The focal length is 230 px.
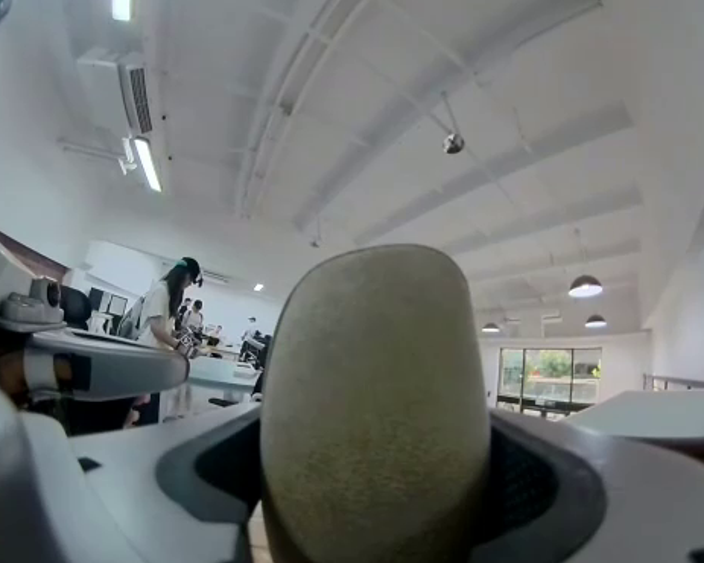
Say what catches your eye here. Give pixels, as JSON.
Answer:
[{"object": "glasses case", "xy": [373, 437]}]

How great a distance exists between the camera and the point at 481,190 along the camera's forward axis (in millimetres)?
3104

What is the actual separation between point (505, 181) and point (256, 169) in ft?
11.830

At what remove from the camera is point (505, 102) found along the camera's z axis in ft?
5.938

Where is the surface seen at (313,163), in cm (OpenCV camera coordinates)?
(-58.5, -175.8, 323.3)

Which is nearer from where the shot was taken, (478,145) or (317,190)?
(478,145)

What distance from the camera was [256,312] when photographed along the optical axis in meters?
4.768

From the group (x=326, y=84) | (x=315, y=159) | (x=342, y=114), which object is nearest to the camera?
(x=326, y=84)

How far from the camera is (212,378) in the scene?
5.207 ft

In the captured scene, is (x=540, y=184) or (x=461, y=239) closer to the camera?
(x=540, y=184)

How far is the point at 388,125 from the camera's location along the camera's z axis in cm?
249.2

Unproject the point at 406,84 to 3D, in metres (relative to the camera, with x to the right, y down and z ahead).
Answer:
(0.523, -2.069, 1.947)

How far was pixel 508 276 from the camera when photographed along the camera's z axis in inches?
180.97

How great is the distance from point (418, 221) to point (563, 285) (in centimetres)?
395.2

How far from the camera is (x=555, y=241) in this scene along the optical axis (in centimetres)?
335.7

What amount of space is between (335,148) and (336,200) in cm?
106.1

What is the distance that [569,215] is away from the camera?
2797mm

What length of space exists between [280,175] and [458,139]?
2.772m
